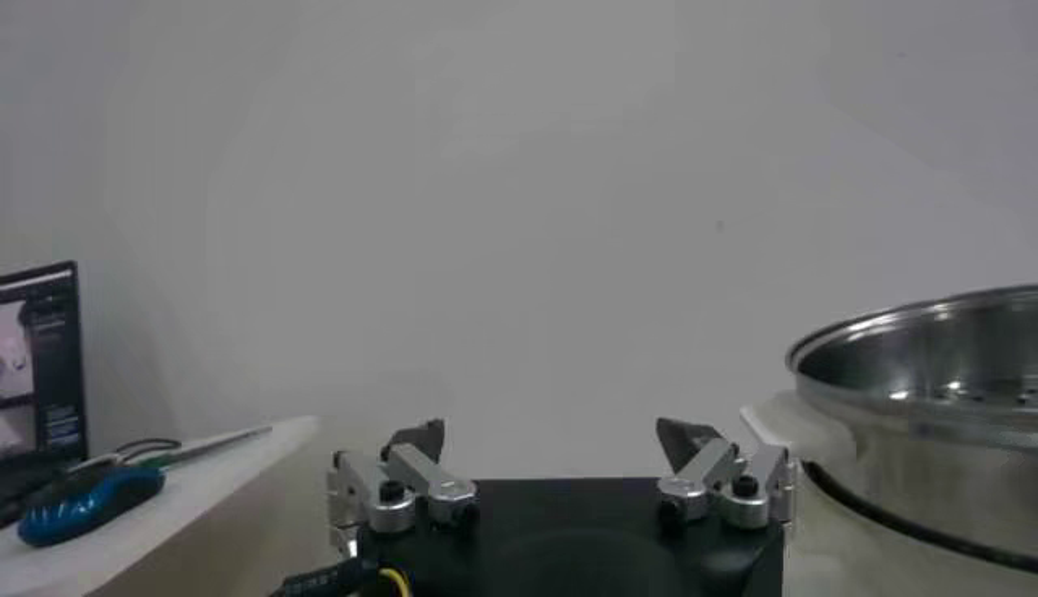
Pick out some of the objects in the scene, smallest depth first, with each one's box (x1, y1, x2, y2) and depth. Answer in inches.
stainless steel pot: [787, 286, 1038, 558]; 11.4 in
blue screwdriver: [18, 427, 271, 547]; 14.7 in
black laptop: [0, 263, 88, 526]; 23.8 in

